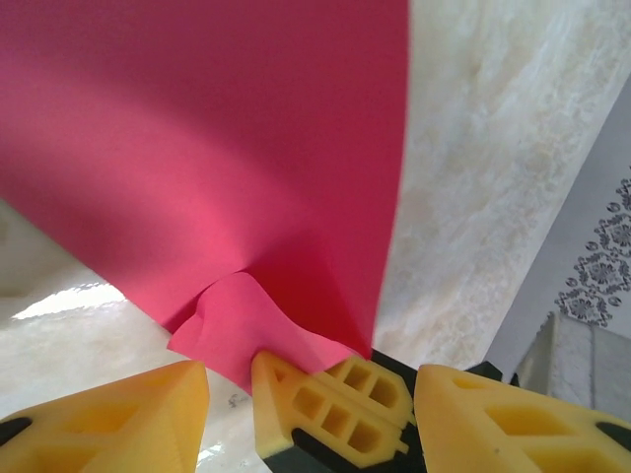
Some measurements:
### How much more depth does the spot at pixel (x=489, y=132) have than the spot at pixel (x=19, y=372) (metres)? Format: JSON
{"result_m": 0.139}

